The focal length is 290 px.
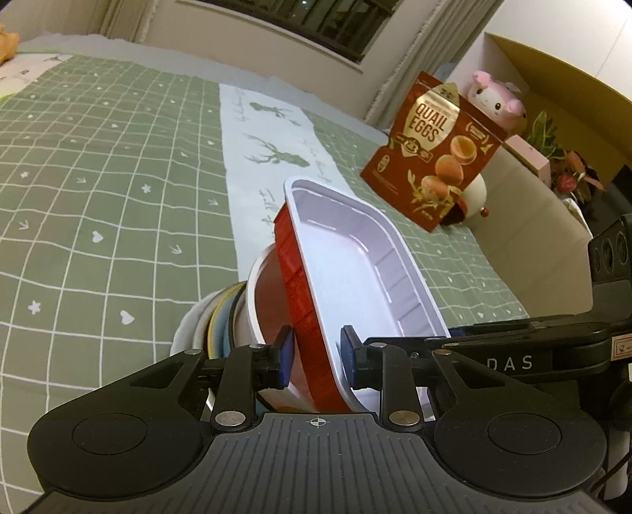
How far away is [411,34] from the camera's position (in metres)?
1.677

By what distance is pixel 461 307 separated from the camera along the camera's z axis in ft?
1.793

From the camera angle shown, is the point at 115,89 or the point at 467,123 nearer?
the point at 115,89

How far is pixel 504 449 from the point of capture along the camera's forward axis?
0.140ft

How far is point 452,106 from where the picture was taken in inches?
24.48

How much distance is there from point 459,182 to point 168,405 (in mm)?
780

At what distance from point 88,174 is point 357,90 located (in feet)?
7.176

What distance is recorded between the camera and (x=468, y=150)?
2.114ft

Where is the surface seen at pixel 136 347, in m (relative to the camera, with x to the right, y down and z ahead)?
(-0.156, 0.075, 0.212)

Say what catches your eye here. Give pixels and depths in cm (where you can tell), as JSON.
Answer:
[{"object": "green checked cloth", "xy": [99, 190], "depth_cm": 29.2}, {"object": "rectangular tray", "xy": [356, 269], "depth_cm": 22.4}, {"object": "round bowl", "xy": [265, 301]}]

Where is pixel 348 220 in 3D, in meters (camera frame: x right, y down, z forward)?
(0.025, -0.032, 0.232)

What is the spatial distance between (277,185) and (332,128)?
0.564 m

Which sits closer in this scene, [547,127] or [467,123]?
[467,123]

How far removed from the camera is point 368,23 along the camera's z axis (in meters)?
1.685

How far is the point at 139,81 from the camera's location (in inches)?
21.80

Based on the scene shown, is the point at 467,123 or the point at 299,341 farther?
the point at 467,123

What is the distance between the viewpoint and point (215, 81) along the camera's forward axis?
792 millimetres

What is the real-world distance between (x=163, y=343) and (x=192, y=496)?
0.752ft
